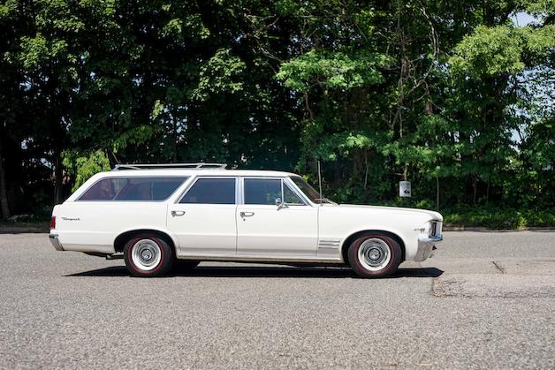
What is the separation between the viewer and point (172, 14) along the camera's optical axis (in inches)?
895

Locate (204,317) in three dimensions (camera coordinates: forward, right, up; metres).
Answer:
(7.17, -0.75, -1.37)

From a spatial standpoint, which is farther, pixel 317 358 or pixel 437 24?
pixel 437 24

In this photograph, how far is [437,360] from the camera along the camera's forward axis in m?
5.30

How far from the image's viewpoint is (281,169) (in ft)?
89.1

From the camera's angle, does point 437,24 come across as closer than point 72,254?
No

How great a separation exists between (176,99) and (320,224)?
46.4 feet

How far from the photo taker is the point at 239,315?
7272 millimetres

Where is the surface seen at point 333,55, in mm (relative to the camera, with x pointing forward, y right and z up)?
(22958, 1852, 4286)

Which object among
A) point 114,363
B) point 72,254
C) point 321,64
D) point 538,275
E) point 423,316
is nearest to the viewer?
point 114,363

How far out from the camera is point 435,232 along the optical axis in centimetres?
1047

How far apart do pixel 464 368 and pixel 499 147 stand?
1852cm

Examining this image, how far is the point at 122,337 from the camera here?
20.3ft

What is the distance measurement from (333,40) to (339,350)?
20863 millimetres

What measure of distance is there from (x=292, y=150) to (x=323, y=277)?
55.2ft

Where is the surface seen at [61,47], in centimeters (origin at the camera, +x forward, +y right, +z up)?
(2205, -685, 437)

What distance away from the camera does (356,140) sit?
23.1m

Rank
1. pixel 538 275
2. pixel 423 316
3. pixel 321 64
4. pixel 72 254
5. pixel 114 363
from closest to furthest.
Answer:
pixel 114 363, pixel 423 316, pixel 538 275, pixel 72 254, pixel 321 64

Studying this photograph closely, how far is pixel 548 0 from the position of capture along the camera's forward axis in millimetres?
21412

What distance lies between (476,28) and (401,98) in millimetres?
3707

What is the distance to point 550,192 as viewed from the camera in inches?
931

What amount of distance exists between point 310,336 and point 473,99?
59.5ft

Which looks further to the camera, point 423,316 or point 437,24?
point 437,24
